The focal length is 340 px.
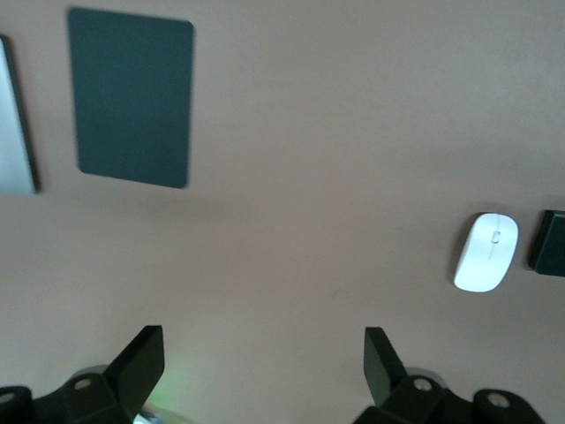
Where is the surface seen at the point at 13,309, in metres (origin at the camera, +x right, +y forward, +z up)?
(-0.468, 0.584, -0.161)

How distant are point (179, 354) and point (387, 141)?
1.542ft

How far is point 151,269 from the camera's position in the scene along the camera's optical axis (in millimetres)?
524

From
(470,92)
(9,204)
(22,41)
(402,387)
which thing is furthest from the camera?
(9,204)

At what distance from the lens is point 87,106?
450 mm

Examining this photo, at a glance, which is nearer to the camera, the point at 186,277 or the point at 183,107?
the point at 183,107

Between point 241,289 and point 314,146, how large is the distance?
23.9 centimetres

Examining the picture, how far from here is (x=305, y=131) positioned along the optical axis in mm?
430

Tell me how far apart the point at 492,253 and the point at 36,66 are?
633 mm

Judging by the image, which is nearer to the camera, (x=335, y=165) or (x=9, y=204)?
(x=335, y=165)

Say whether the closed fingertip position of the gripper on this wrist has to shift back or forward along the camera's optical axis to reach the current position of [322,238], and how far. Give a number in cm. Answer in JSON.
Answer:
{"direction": "forward", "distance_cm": 31.0}

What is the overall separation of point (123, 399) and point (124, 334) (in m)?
0.556

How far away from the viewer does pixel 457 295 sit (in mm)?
480

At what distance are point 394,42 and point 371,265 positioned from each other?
282 millimetres

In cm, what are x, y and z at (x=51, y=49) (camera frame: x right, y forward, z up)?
(-29.8, 43.2, 21.1)

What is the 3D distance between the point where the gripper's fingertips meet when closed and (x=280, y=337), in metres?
0.396

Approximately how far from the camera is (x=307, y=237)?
0.476 m

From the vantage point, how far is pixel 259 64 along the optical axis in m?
0.410

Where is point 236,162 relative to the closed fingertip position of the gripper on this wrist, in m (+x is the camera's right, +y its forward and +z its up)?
(-0.055, 0.289, 0.132)

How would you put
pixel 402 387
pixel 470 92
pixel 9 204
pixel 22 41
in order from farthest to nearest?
pixel 9 204, pixel 22 41, pixel 470 92, pixel 402 387

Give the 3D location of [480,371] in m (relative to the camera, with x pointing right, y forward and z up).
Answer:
(0.298, 0.517, -0.237)

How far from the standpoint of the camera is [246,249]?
494 millimetres

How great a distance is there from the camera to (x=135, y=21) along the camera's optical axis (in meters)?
0.409

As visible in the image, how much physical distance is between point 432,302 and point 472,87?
0.289m

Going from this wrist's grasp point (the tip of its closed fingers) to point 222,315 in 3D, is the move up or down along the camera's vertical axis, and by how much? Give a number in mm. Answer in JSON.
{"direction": "down", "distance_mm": 95}

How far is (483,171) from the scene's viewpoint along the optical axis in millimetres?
422

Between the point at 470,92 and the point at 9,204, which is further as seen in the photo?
the point at 9,204
